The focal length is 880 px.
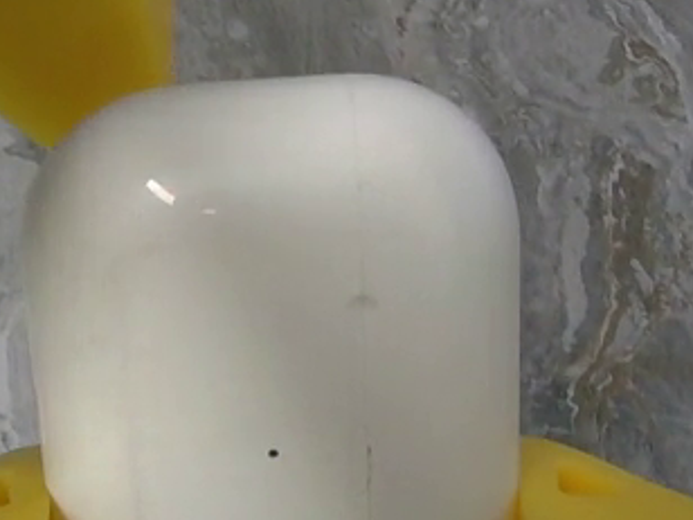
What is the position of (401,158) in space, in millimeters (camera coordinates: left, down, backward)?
(-4, -8, -73)

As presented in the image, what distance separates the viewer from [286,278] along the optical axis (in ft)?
0.234

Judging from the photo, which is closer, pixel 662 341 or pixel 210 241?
pixel 210 241

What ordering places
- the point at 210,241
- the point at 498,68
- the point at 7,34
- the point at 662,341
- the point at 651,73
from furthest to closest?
1. the point at 651,73
2. the point at 498,68
3. the point at 662,341
4. the point at 7,34
5. the point at 210,241

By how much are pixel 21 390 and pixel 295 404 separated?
0.242 m

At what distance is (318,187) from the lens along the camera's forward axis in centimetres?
7.1

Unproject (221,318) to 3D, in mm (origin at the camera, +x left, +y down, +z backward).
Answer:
(10, 5, -71)

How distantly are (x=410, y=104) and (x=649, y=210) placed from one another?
1.202 ft

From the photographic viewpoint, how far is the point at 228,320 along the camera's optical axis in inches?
2.82

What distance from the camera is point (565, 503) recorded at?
3.23 inches

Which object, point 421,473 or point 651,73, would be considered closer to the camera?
point 421,473

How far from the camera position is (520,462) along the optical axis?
3.56 inches

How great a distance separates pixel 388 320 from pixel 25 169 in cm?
27.8

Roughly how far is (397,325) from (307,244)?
0.010 m

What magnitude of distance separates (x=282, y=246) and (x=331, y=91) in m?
0.015

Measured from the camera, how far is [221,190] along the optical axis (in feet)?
0.231

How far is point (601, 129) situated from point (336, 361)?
0.383 metres

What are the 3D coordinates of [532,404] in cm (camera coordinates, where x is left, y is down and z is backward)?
(-7.1, 5.5, -35.6)

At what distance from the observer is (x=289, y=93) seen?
7.6 centimetres

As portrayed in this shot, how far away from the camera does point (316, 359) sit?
7.3cm

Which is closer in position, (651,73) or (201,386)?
(201,386)

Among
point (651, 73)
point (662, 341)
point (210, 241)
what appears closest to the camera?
point (210, 241)

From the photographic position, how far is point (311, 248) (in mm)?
71
